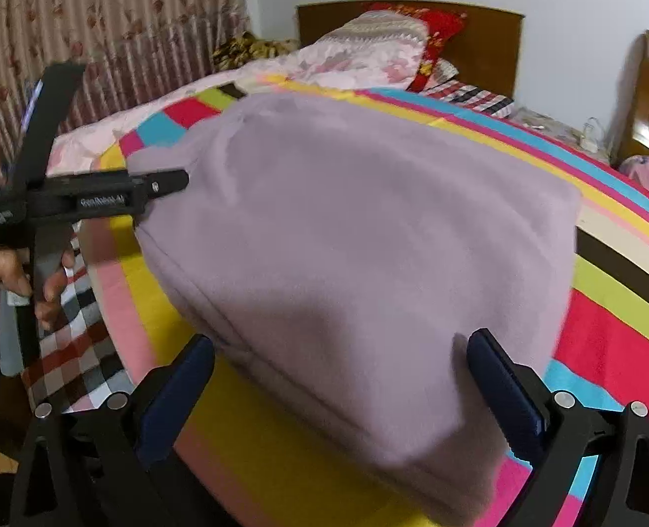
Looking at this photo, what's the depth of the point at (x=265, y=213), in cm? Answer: The camera is 17 centimeters from the point at (x=265, y=213).
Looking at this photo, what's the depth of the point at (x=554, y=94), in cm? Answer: The camera is 99 centimeters from the point at (x=554, y=94).
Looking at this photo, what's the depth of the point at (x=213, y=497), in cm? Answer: The camera is 10 centimeters from the point at (x=213, y=497).
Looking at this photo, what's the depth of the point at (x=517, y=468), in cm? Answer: The camera is 10 centimeters from the point at (x=517, y=468).
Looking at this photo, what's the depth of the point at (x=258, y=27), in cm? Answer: The camera is 193 centimeters from the point at (x=258, y=27).
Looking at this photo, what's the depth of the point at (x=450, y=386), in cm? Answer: The camera is 10 centimeters from the point at (x=450, y=386).
